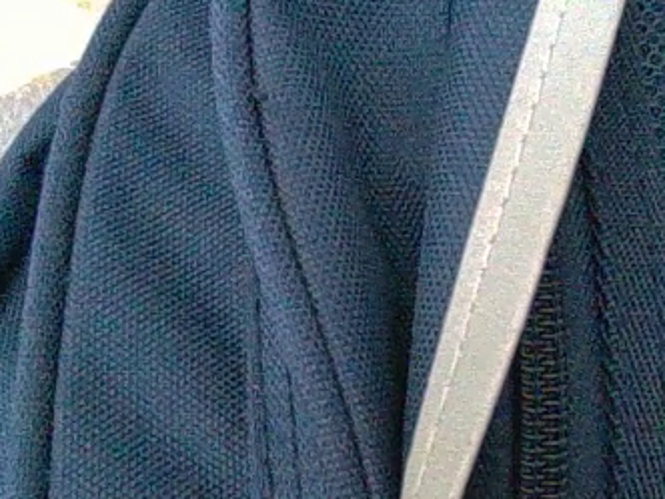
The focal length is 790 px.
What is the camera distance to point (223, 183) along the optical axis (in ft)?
0.368

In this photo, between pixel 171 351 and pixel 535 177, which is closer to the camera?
pixel 535 177

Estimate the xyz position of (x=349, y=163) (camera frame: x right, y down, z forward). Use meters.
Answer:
(0.002, -0.010, 0.095)

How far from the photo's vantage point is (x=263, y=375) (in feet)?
0.336

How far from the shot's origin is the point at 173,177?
0.115 meters

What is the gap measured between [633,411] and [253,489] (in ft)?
0.163

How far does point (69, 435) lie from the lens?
0.346 ft

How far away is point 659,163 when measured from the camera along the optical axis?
104mm

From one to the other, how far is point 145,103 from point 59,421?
4.7cm

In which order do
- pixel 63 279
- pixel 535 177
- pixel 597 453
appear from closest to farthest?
pixel 535 177, pixel 597 453, pixel 63 279

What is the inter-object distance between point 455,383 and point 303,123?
38 millimetres

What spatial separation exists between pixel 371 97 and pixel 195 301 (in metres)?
0.037

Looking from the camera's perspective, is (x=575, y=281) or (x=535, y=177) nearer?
(x=535, y=177)

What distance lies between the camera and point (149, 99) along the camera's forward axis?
119mm

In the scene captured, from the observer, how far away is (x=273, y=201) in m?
0.089

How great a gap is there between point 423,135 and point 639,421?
0.046m

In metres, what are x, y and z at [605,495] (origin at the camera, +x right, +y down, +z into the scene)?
(0.034, 0.031, 0.093)

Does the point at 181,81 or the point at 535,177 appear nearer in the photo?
the point at 535,177

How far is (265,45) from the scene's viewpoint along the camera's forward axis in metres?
0.098

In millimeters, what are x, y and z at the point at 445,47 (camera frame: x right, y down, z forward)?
(15, -26, 102)

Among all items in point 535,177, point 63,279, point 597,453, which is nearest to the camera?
point 535,177

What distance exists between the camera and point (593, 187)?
101 millimetres
